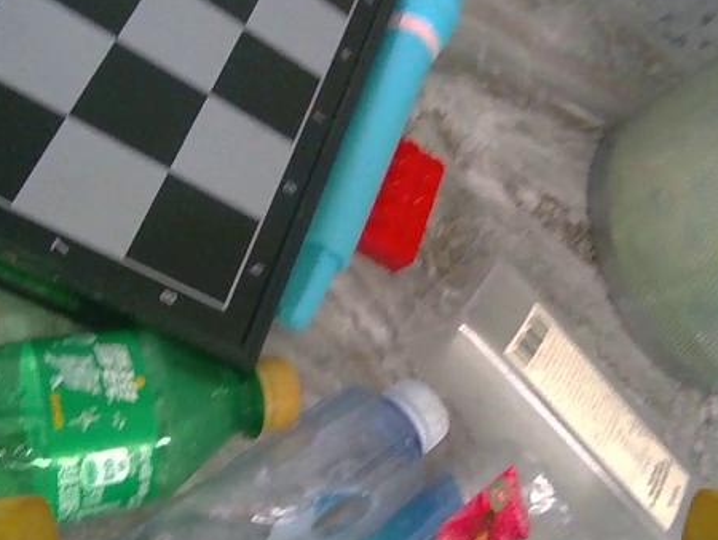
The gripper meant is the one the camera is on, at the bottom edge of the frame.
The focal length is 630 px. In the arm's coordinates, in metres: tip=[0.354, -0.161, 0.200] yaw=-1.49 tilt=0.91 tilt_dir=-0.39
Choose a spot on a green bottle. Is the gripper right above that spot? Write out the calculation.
Green bottle: at (96, 424)
Where the gripper would land: (154, 516)
Gap right in the image ≈ -0.024 m
Gap up in the image ≈ 0.026 m
Image right, in the arm's axes = (cos(yaw), sin(yaw)) = (cos(-1.49), sin(-1.49)) = (0.081, -0.997)
Image up, in the arm's axes = (-sin(yaw), cos(yaw)) = (0.997, 0.081)
Move = gap right × image right + gap up × image up = -0.024 × (0.081, -0.997) + 0.026 × (0.997, 0.081) = (0.024, 0.026) m
Target = tip + move = (0.354, -0.161) + (0.024, 0.026) = (0.378, -0.135) m
Length of the move = √(0.024² + 0.026²) = 0.035 m
Lined up (within 0.02 m)? 0.035 ≥ 0.02, so no
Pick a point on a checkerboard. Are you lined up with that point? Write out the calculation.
Checkerboard: at (96, 101)
Where the gripper would land: (154, 516)
Gap right in the image ≈ -0.037 m
Gap up in the image ≈ 0.144 m
Image right, in the arm's axes = (cos(yaw), sin(yaw)) = (cos(-1.49), sin(-1.49)) = (0.081, -0.997)
Image up, in the arm's axes = (-sin(yaw), cos(yaw)) = (0.997, 0.081)
Move = gap right × image right + gap up × image up = -0.037 × (0.081, -0.997) + 0.144 × (0.997, 0.081) = (0.141, 0.049) m
Target = tip + move = (0.354, -0.161) + (0.141, 0.049) = (0.495, -0.112) m
Length of the move = √(0.141² + 0.049²) = 0.149 m
Lined up (within 0.02 m)? 0.149 ≥ 0.02, so no
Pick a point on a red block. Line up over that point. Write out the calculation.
Red block: at (398, 224)
Where the gripper would land: (154, 516)
Gap right in the image ≈ 0.107 m
Gap up in the image ≈ 0.137 m
Image right, in the arm's axes = (cos(yaw), sin(yaw)) = (cos(-1.49), sin(-1.49)) = (0.081, -0.997)
Image up, in the arm's axes = (-sin(yaw), cos(yaw)) = (0.997, 0.081)
Move = gap right × image right + gap up × image up = 0.107 × (0.081, -0.997) + 0.137 × (0.997, 0.081) = (0.145, -0.096) m
Target = tip + move = (0.354, -0.161) + (0.145, -0.096) = (0.499, -0.257) m
Length of the move = √(0.145² + (-0.096)²) = 0.174 m
Lined up already (within 0.02 m)? 0.174 ≥ 0.02, so no
